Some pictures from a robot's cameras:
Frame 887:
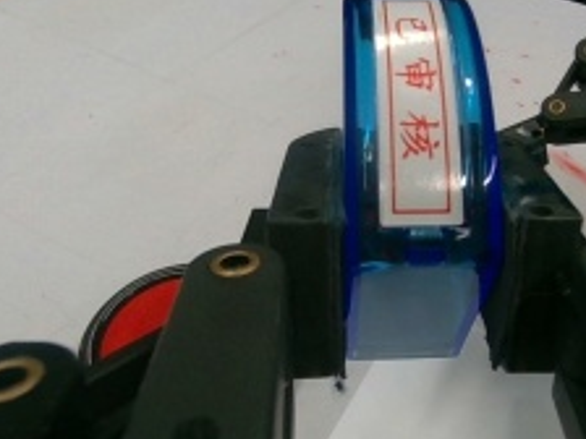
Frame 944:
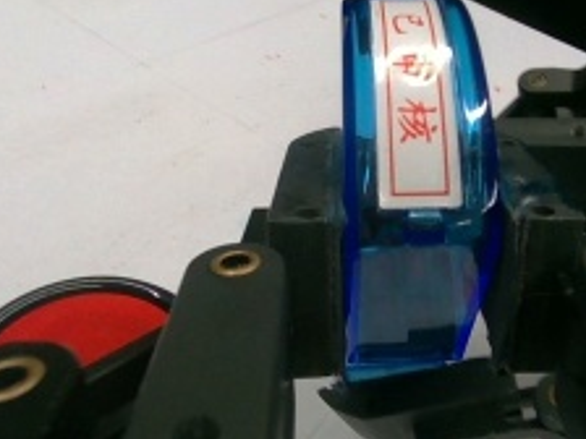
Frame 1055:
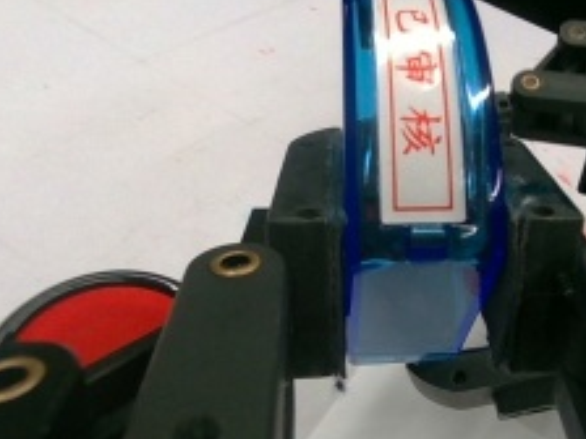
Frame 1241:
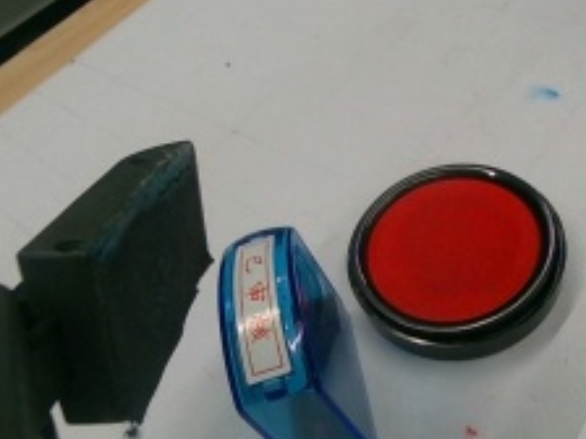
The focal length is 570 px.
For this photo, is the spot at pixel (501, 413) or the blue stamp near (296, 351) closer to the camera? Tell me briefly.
Closer: the blue stamp near (296, 351)
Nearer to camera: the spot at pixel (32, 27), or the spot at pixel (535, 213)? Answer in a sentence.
The spot at pixel (535, 213) is closer.
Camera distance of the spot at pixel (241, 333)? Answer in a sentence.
It's about 129 mm away.
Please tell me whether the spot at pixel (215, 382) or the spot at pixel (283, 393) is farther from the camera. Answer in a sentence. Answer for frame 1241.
The spot at pixel (215, 382) is the more distant one.
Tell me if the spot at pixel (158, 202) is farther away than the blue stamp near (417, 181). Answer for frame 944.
yes
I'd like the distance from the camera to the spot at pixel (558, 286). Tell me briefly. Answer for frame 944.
Maybe 81 mm.
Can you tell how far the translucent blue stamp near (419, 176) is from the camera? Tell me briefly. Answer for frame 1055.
Estimated at 88 mm.
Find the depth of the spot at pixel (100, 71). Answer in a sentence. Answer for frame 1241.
That's 342 mm.
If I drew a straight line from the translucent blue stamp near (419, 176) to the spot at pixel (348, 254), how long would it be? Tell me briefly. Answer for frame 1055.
About 17 mm.
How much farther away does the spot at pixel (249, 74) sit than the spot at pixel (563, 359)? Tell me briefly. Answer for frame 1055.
by 232 mm
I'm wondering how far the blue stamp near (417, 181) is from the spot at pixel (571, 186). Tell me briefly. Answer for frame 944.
About 73 mm apart.
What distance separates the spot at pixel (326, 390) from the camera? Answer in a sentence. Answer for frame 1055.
I'd say 188 mm.
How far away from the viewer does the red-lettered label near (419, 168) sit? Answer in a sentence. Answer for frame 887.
Its depth is about 88 mm.
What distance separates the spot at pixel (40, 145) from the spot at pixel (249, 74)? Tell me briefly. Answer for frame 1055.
Straight line: 114 mm.
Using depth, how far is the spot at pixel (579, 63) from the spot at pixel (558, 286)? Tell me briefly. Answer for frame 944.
Around 386 mm, point to point.
